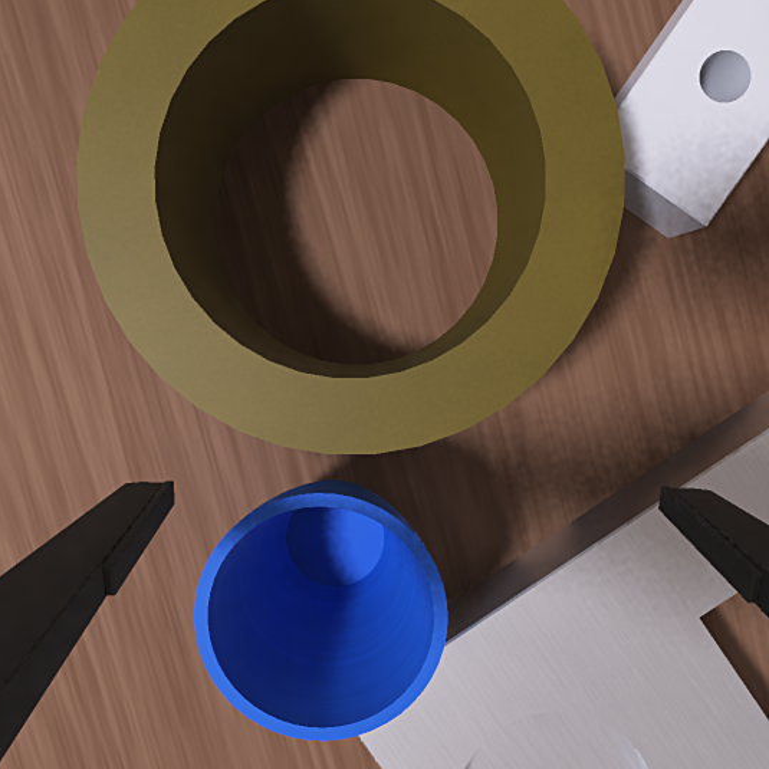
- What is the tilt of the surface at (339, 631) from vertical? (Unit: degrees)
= 12
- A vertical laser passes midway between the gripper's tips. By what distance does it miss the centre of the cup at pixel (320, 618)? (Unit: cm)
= 3.1
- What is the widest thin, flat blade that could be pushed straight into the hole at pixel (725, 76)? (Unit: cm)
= 1.2
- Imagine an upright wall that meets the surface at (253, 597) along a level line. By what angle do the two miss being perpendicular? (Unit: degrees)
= 79
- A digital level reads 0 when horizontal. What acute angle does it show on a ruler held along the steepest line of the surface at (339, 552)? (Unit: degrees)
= 0
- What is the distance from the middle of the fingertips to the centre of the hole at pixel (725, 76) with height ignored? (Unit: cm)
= 11.6
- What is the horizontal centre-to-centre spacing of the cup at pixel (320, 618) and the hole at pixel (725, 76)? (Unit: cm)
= 14.8
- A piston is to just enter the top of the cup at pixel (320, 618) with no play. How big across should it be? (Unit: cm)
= 4.4
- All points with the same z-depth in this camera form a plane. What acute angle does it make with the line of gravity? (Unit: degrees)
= 85
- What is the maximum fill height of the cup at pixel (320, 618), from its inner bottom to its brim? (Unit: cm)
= 4.8
